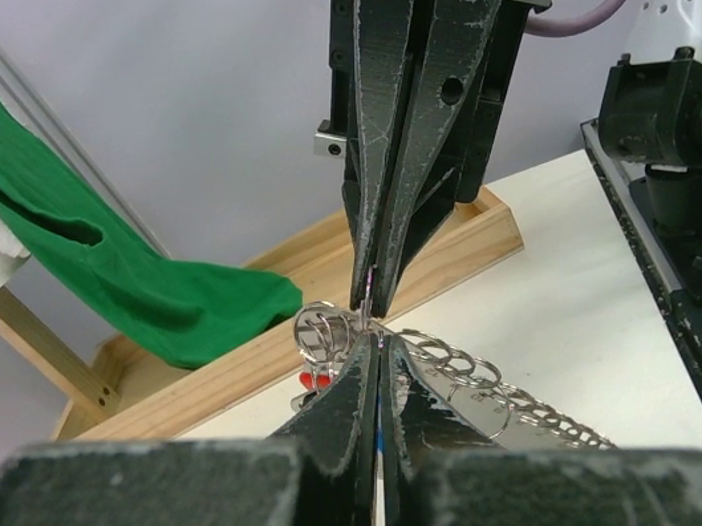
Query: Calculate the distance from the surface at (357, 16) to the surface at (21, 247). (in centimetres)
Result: Close to 44.7 cm.
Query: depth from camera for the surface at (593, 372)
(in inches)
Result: Around 14.3 in.
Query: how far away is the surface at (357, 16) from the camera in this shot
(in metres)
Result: It's roughly 0.174 m from the lens.
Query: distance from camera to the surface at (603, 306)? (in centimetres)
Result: Roughly 41.1 cm.
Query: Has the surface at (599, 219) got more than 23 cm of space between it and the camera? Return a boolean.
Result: True
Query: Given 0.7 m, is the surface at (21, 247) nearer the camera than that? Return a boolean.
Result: True
